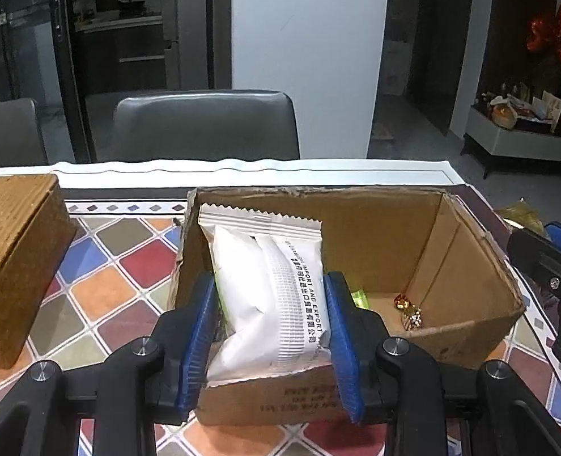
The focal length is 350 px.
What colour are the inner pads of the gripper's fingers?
Blue.

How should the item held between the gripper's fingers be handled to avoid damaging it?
Grip it gently without crushing it.

Please report the distance between the lens and the open cardboard box at (460,254). Give it in centimeters.
Approximately 27.8 cm.

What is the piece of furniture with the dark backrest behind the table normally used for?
Sitting on.

